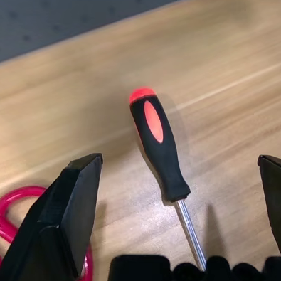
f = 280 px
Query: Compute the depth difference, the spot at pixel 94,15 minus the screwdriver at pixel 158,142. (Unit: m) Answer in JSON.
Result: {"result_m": 0.043}
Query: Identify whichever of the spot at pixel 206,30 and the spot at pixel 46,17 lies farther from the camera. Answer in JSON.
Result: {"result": "spot at pixel 206,30"}
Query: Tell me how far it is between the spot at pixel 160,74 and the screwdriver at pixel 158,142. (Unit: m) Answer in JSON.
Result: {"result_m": 0.072}
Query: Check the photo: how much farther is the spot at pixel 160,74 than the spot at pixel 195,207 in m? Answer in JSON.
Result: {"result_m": 0.040}
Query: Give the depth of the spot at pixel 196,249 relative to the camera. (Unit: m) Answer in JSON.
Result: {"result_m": 0.187}
